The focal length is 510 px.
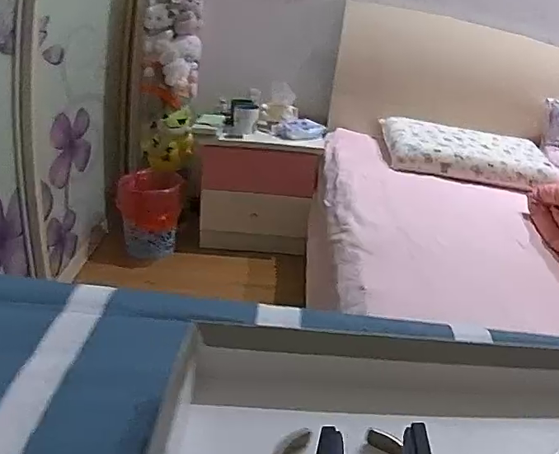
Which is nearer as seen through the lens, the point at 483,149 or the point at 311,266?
the point at 311,266

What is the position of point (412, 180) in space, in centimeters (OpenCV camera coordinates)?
(42.9, -16.0, 162.7)

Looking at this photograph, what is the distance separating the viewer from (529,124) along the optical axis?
1992mm

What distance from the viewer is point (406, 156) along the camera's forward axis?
168.2 centimetres

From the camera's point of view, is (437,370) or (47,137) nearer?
(437,370)

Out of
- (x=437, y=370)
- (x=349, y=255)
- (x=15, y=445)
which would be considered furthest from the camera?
(x=349, y=255)

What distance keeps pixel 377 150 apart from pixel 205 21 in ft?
2.977

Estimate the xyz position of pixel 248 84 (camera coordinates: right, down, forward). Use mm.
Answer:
(-144, -603, 2099)

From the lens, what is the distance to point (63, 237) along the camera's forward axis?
1664 millimetres

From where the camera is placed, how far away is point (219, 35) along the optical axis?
203.1 centimetres

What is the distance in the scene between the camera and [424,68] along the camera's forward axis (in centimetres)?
196.8

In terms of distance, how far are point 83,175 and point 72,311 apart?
63.97 inches

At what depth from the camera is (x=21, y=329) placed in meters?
0.290

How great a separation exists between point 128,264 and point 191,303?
162.6cm

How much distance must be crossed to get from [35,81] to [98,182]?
70.6 cm

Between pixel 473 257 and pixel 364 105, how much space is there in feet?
3.465

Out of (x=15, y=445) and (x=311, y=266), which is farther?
(x=311, y=266)

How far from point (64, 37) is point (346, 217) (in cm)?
106.9

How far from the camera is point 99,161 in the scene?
1947 mm

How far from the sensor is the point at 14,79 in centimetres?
124.6

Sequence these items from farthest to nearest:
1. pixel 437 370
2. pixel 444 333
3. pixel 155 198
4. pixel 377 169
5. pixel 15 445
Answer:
1. pixel 155 198
2. pixel 377 169
3. pixel 444 333
4. pixel 437 370
5. pixel 15 445

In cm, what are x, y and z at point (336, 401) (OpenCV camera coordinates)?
(2.8, 8.9, 24.7)

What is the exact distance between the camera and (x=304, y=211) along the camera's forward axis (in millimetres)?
1924
